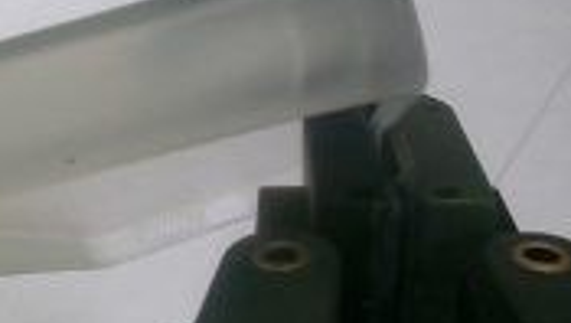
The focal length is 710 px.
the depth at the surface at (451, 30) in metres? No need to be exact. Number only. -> 0.36
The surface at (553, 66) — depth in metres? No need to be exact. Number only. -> 0.35
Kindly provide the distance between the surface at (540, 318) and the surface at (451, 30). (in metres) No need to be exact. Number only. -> 0.31
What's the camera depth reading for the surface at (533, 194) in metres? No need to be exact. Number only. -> 0.31
